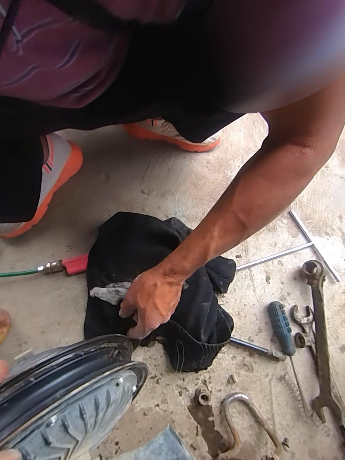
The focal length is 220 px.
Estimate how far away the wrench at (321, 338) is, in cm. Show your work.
Edges: (306, 263), (324, 421)
Physical size across the line of sight ≈ 31.0 cm
Size in the image = √((324 - 306)² + (421 - 263)²) = 159 px
Distance from the camera = focal length × physical size / size in the image = 220 × 31.0 / 159 = 42.9 cm
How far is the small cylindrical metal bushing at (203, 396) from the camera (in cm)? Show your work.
Edges: (202, 387), (202, 405)
Physical size across the line of sight ≈ 3.3 cm
Size in the image = 405 - 387 = 18 px
Distance from the camera = focal length × physical size / size in the image = 220 × 3.3 / 18 = 40.3 cm
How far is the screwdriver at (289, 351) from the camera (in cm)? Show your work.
Edges: (270, 302), (308, 415)
Physical size across the line of sight ≈ 22.6 cm
Size in the image = √((308 - 270)² + (415 - 302)²) = 119 px
Distance from the camera = focal length × physical size / size in the image = 220 × 22.6 / 119 = 41.8 cm
